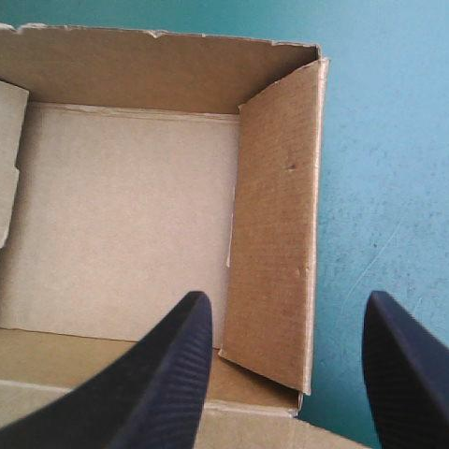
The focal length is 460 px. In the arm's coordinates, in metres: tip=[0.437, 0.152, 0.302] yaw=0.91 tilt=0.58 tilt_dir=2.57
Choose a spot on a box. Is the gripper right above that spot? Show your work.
Box: at (161, 181)
Spot straight below the gripper: (296, 312)
Gap right in the image: about -0.093 m
Gap up in the image: about 0.086 m
Image right, in the arm's axes = (cos(yaw), sin(yaw)) = (cos(0.91), sin(0.91)) = (0.614, 0.790)
Image up, in the arm's axes = (-sin(yaw), cos(yaw)) = (-0.790, 0.614)
Move = gap right * image right + gap up * image up = -0.093 * (0.614, 0.790) + 0.086 * (-0.790, 0.614) = (-0.125, -0.021) m
New position = tip + move = (0.437, 0.152) + (-0.125, -0.021) = (0.312, 0.131) m
Distance to move = sqrt((-0.125)^2 + (-0.021)^2) = 0.127 m
Lined up (within 0.02 m)? 0.127 >= 0.02, so no
